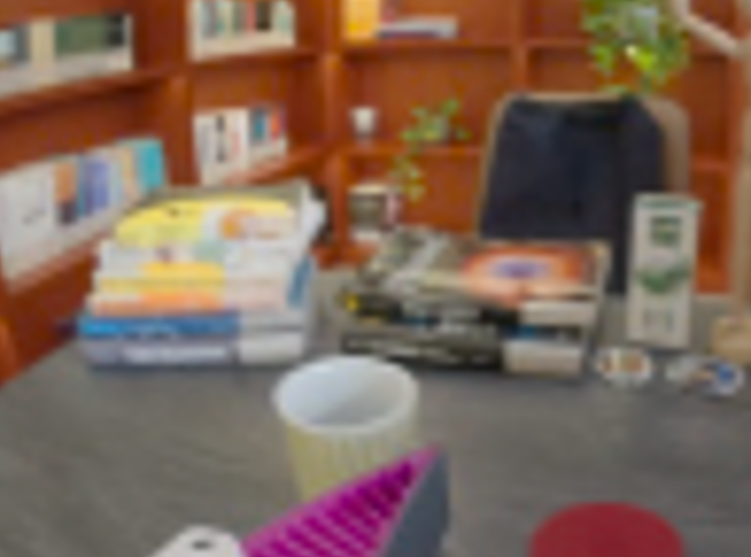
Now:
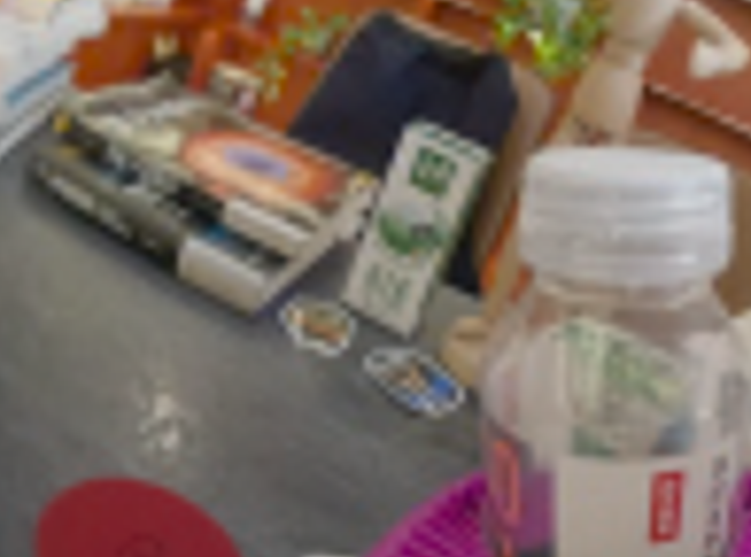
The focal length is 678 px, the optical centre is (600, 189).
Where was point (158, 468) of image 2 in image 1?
[581, 493]
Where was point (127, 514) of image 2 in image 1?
[583, 527]
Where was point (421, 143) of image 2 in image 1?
[650, 213]
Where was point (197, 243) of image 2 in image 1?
[516, 344]
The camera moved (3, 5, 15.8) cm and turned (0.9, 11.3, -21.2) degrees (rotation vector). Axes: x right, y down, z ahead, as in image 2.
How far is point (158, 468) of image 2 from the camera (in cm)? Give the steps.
Match in image 1: (581, 493)
Lens distortion: too large to triangulate
Depth ≈ 22.3 cm
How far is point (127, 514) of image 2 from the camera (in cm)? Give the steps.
Match in image 1: (583, 527)
Lens distortion: too large to triangulate
Depth ≈ 18.7 cm
